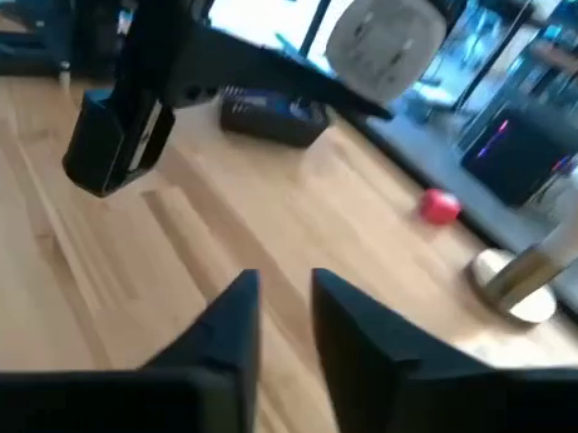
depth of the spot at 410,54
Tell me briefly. Roughly 0.125 m.
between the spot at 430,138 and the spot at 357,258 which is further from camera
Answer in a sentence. The spot at 430,138 sits farther back.
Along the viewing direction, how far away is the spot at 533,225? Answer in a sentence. Its depth is about 2.633 m.
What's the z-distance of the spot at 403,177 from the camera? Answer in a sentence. Its depth is about 0.635 m.
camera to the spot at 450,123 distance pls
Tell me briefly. 3.342 m from the camera.
